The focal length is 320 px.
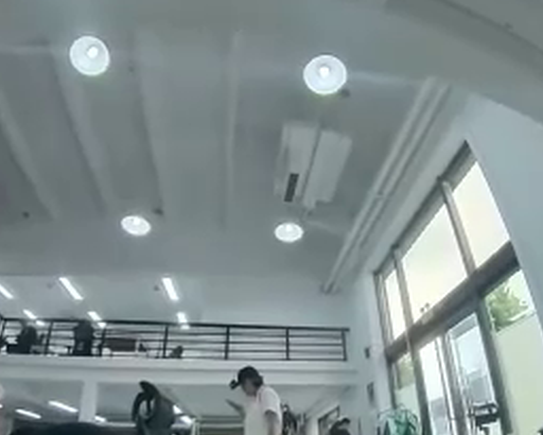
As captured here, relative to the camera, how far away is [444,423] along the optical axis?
10.193ft

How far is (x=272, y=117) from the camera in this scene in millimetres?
5208

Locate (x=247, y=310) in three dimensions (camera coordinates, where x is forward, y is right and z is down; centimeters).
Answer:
(643.4, -53.7, 185.4)

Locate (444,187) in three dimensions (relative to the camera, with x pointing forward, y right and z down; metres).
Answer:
(4.291, 2.383, -0.546)

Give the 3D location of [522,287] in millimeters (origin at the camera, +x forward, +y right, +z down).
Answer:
(2571, 2487, 527)

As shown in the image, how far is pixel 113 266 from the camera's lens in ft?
21.427

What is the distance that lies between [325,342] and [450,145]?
14.127 feet

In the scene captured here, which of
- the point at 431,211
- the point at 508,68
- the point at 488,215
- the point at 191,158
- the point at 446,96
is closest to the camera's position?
the point at 508,68

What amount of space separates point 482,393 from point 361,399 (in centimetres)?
291.7

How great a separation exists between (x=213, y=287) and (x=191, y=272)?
52.5 centimetres

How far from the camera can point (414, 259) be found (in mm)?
4890

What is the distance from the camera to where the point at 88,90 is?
495.0 cm

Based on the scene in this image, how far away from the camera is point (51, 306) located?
642.7 cm

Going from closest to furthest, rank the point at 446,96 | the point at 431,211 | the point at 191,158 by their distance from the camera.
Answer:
the point at 446,96, the point at 431,211, the point at 191,158

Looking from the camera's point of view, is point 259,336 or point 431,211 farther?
point 259,336

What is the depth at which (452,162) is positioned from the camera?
167.65 inches

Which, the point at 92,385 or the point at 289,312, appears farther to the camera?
the point at 289,312

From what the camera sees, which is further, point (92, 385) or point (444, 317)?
point (92, 385)

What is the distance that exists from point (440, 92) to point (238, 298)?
199.64 inches

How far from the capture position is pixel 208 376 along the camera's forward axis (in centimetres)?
526.8

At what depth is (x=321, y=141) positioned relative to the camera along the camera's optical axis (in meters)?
4.935

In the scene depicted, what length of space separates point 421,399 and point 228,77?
5365mm

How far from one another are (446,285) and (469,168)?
161.6 cm
